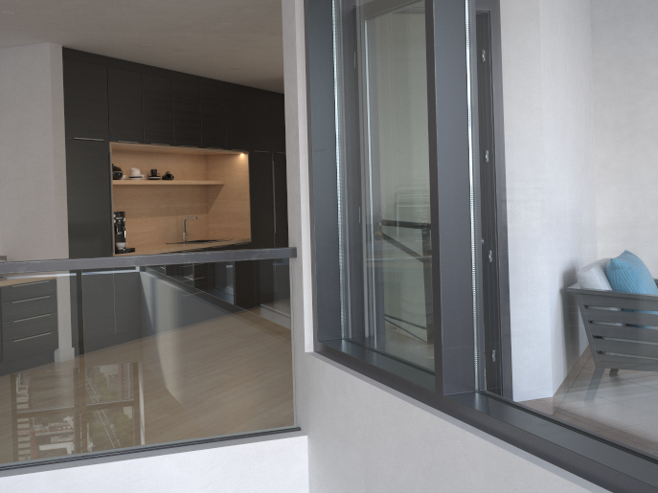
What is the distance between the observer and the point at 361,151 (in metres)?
3.77

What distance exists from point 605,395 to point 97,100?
6295 millimetres

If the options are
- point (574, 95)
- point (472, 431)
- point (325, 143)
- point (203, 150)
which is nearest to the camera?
point (574, 95)

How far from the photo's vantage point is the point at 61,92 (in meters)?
7.22

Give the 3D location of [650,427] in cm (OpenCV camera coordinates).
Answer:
(81, 45, 216)

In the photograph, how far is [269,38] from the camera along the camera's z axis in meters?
7.19

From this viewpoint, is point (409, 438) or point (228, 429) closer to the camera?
point (409, 438)

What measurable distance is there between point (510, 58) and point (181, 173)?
7.66 meters

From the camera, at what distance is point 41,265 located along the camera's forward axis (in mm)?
3723

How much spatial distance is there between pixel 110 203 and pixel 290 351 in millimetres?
4193

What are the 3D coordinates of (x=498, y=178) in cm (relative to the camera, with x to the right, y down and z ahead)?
(55, -22, 275)

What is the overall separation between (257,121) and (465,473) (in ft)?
26.6

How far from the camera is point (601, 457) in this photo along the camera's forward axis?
7.24 feet

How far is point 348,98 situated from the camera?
3.88 m

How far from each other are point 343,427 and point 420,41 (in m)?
1.65

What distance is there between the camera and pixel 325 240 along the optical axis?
159 inches

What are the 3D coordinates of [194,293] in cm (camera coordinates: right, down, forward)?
(-63, 22, 400)

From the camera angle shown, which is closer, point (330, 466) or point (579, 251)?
point (579, 251)

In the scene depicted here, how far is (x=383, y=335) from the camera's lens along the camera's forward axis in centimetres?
365

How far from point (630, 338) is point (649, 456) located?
30cm

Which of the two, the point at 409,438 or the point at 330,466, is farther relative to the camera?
the point at 330,466

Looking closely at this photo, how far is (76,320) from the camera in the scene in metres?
3.81

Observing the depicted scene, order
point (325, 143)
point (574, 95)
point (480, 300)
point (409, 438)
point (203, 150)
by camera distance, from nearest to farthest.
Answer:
point (574, 95) → point (480, 300) → point (409, 438) → point (325, 143) → point (203, 150)
